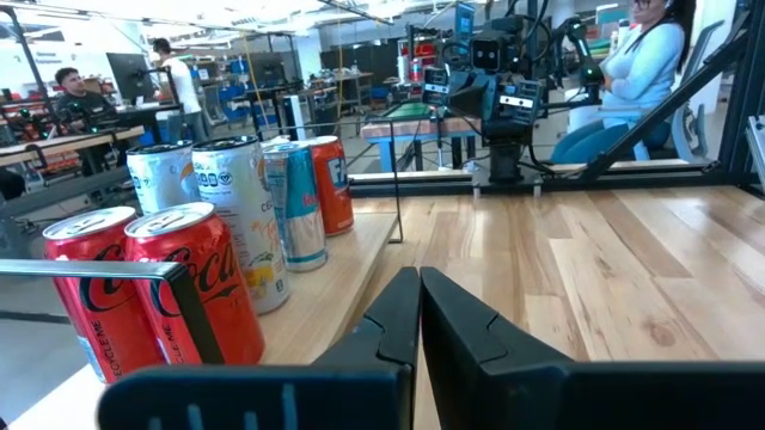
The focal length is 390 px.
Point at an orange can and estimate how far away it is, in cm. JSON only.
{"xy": [328, 153], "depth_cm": 47.1}
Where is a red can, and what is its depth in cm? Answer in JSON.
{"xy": [86, 238], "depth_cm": 24.2}
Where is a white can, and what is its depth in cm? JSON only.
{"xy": [230, 165], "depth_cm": 30.0}
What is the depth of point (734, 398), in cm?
3.6
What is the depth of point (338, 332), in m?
0.326
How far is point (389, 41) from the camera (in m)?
3.940
